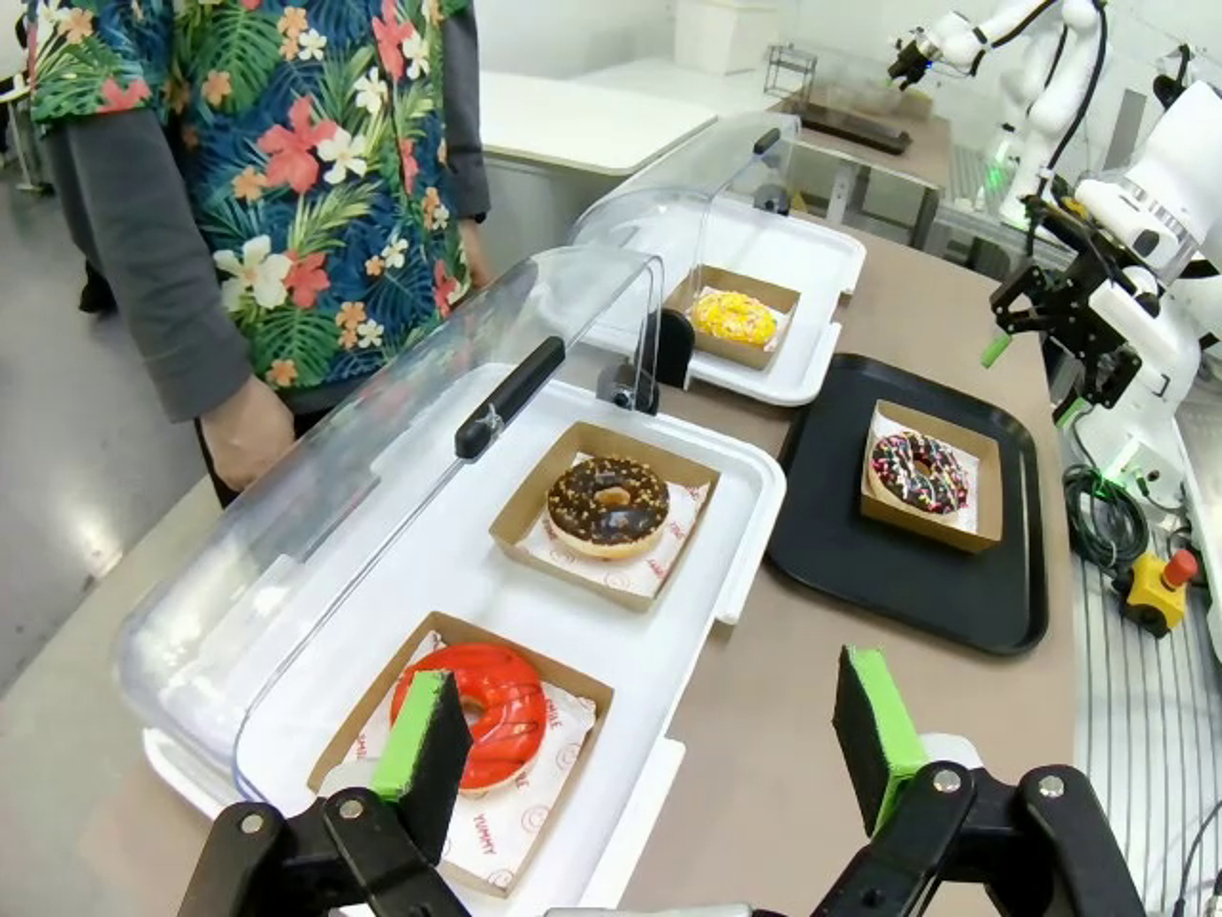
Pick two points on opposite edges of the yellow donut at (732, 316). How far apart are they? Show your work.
Actual span: about 9.1 cm
Edge pixels: (694, 309), (776, 324)
Apparent span = sqrt((776 - 694)^2 + (324 - 309)^2) = 83 px
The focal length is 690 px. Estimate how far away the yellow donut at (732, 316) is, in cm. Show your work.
Distance from the camera = focal length * actual span / apparent span = 690 * 9.1 / 83 = 75.7 cm
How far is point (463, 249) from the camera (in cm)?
74.8
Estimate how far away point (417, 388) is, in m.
0.37
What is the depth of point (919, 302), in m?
0.88
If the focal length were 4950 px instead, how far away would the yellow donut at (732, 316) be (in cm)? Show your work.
Distance from the camera = focal length * actual span / apparent span = 4950 * 9.1 / 83 = 542.7 cm
